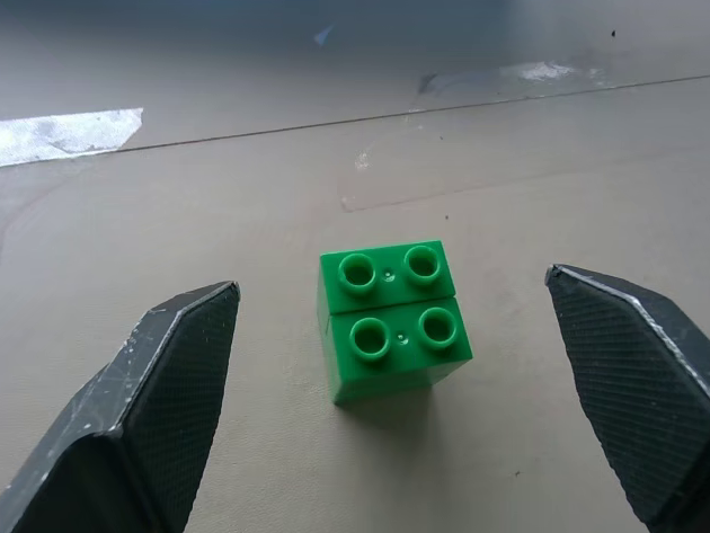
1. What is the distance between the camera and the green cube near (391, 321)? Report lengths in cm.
10.4 cm.
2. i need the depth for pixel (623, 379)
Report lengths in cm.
7.4 cm.
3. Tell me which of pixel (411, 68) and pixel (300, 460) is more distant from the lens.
Pixel (411, 68).
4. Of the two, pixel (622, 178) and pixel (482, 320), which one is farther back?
Pixel (622, 178).
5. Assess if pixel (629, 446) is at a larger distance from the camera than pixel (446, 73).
No.
